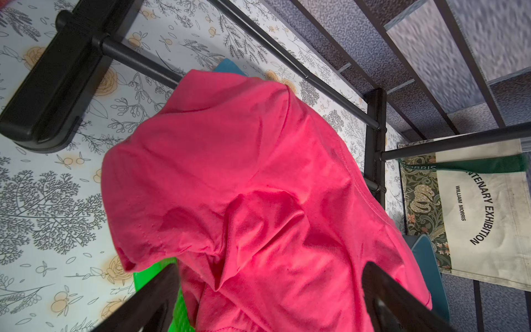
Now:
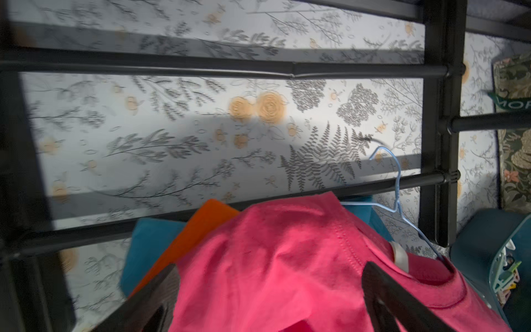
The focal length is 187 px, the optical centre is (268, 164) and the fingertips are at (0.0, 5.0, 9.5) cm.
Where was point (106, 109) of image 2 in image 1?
[195, 22]
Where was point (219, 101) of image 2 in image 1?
[261, 66]
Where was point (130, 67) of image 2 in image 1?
[227, 8]
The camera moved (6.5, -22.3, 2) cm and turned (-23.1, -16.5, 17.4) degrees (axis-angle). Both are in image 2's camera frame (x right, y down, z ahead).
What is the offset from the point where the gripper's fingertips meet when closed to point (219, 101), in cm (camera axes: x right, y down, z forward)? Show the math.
Match in image 1: (261, 66)
Lens distortion: small
Without the rotation = (261, 66) rotated by (23.1, 16.5, -17.4) degrees = (268, -64)
Disparity in y = -64 - 101 = -165 px
Pixels from centre = -64 - 164 = -228 px
Depth = (focal length * move down - pixels from centre * move ahead) / disparity = (187 * (-22.3) - (-228) * 2) / (-165) = (-4170.1 - (-456)) / (-165) = -3714.1 / (-165) = 22.5 cm
Right of the camera ≈ -5.9 cm
Down from the camera ≈ -7.1 cm
Offset = (right, down, depth) - fingertips = (-5.9, -7.1, 22.5) - (0.0, 5.0, 9.5) = (-5.9, -12.1, 13.0) cm
Is that point where the fingertips would close? no
